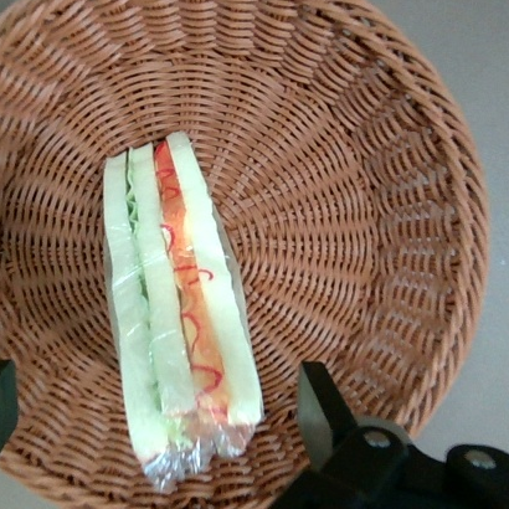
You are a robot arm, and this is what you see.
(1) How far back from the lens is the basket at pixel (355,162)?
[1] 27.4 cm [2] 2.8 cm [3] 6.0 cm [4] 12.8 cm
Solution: [1] 27.4 cm
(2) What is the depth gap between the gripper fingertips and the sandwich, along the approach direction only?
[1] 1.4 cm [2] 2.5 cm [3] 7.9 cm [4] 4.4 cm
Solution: [2] 2.5 cm
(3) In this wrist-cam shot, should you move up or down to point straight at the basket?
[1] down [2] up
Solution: [2] up
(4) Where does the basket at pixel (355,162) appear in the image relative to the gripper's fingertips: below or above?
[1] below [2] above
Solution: [2] above
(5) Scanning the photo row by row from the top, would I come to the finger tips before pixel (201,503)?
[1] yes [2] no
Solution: [1] yes
